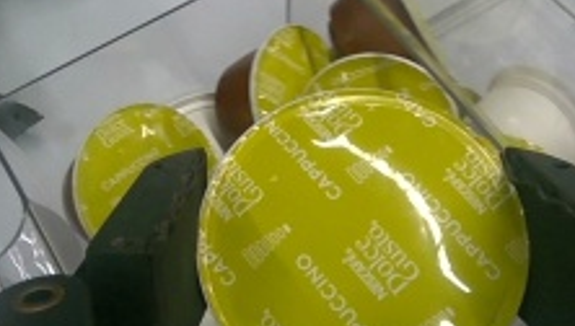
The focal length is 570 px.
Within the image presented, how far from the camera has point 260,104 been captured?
178 mm

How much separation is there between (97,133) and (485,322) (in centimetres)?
12.3

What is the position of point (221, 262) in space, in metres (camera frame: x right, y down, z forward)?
(-0.010, 0.016, 0.088)

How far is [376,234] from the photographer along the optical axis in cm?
8.8

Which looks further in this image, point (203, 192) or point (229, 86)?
point (229, 86)

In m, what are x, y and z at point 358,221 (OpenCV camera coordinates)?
(0.011, 0.009, 0.089)

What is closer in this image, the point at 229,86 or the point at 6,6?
the point at 229,86

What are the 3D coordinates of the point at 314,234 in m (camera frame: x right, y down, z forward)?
(0.004, 0.011, 0.089)

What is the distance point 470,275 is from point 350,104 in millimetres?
33

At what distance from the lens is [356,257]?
0.09m

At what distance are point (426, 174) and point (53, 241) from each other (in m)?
0.10

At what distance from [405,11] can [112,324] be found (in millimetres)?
149

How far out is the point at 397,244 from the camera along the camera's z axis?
0.09 metres

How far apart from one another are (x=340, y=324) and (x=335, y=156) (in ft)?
0.09

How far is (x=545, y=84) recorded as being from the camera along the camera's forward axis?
0.625 feet

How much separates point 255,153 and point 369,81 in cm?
9.1

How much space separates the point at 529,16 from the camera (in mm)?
289

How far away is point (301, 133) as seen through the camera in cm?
9.3

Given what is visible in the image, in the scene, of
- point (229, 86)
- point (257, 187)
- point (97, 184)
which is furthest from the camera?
point (229, 86)

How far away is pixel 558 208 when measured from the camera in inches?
3.15

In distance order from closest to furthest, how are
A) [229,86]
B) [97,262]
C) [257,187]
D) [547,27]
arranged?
[97,262] → [257,187] → [229,86] → [547,27]

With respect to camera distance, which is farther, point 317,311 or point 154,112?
point 154,112

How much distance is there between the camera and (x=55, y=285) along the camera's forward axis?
6.8 centimetres
